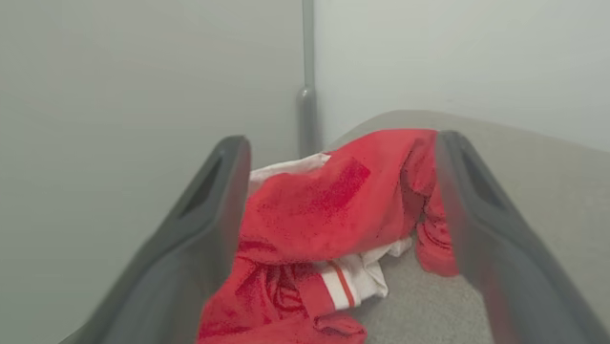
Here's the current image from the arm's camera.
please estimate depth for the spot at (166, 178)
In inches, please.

27.2 in

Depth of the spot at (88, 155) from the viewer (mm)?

582 mm

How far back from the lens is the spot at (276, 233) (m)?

0.302 m

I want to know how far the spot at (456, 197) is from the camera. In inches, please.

3.3 in

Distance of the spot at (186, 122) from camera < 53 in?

yes

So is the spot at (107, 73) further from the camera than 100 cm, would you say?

no

